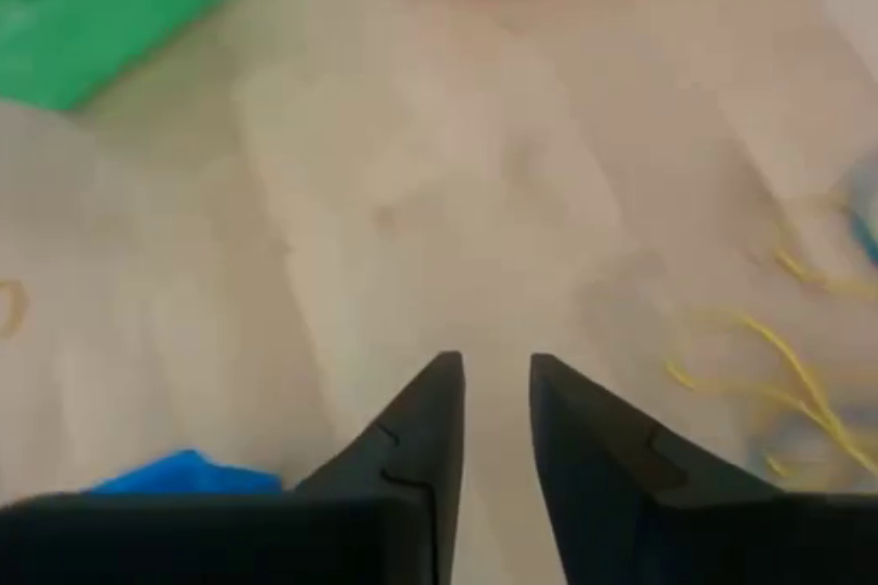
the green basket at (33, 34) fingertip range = 11.2 inches
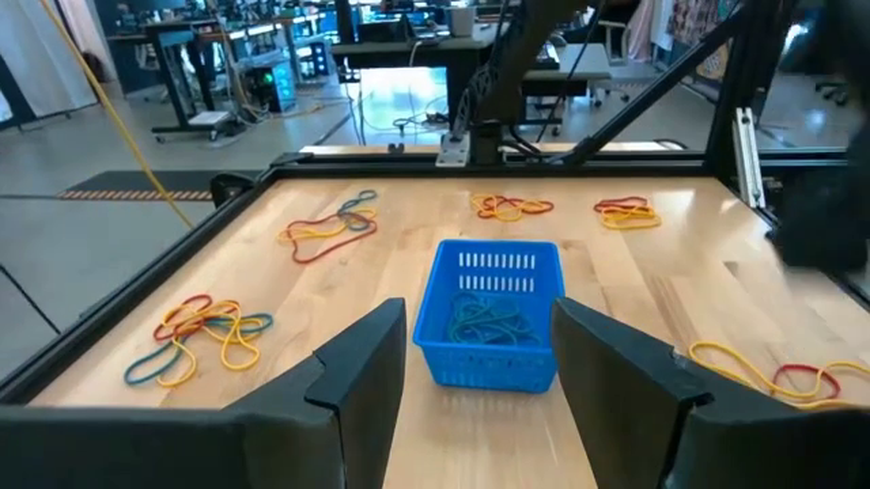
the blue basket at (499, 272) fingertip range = 13.1 inches
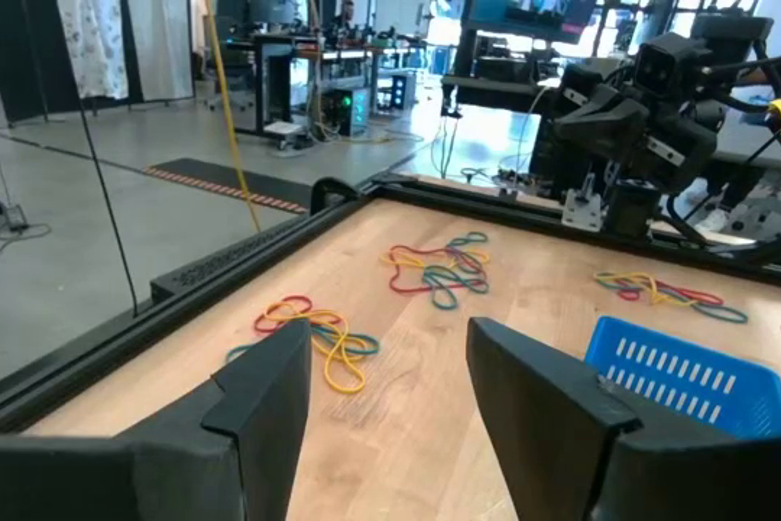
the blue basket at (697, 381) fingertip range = 13.5 inches
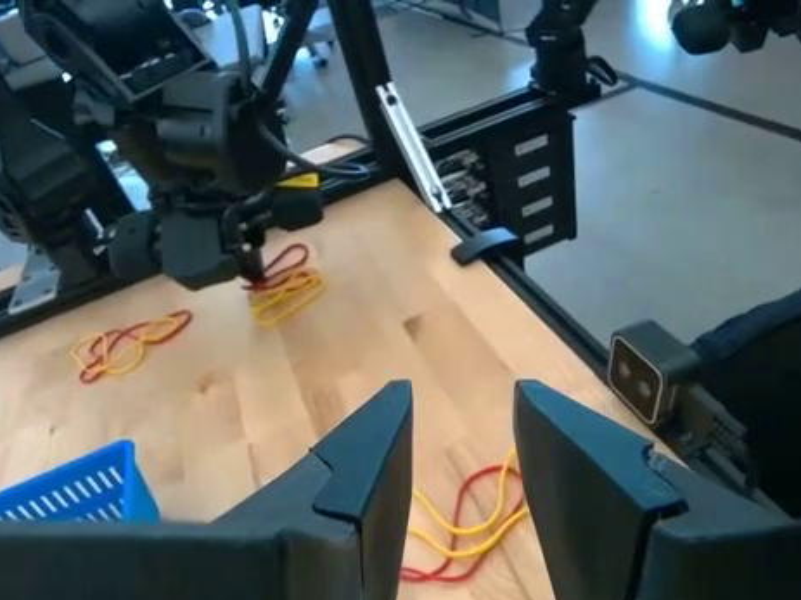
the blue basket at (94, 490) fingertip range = 12.8 inches
